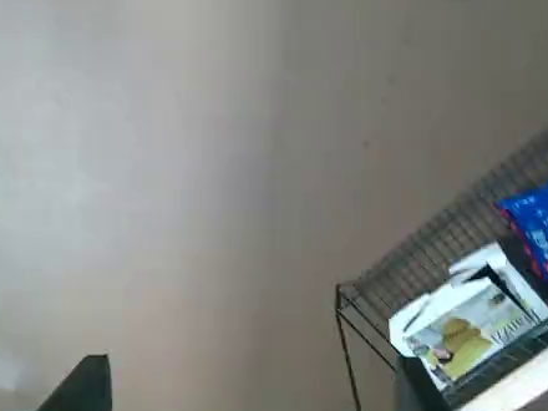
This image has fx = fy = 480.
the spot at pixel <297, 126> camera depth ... 0.55m.
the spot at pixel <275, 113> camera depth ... 0.55m.
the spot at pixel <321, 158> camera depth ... 0.56m.
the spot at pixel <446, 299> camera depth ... 0.52m.
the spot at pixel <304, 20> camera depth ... 0.52m.
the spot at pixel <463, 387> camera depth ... 0.55m.
